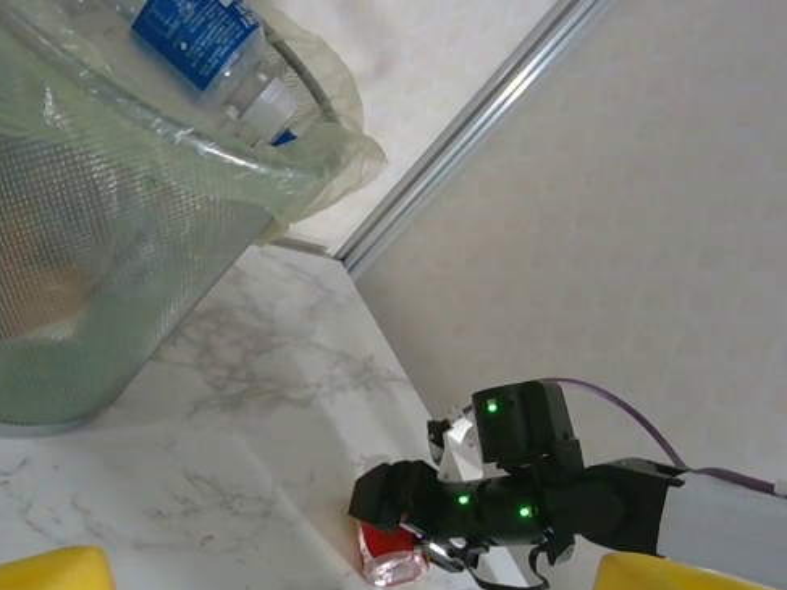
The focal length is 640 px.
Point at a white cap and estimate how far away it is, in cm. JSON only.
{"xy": [275, 105], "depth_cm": 35.4}
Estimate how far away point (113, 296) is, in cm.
36.9
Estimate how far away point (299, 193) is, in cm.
35.0
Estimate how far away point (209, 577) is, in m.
0.485
